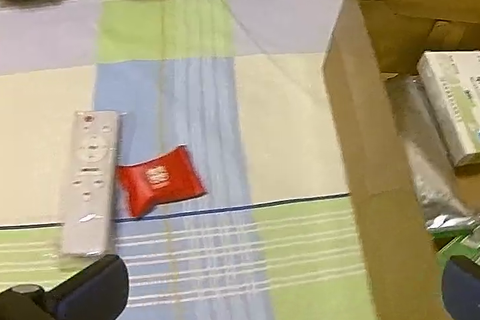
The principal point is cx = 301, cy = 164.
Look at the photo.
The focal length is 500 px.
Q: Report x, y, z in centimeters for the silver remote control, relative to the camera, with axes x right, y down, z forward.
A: (-16.9, 3.7, 40.0)
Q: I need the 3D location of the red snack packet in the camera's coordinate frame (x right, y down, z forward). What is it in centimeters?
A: (-10.7, 3.5, 41.3)
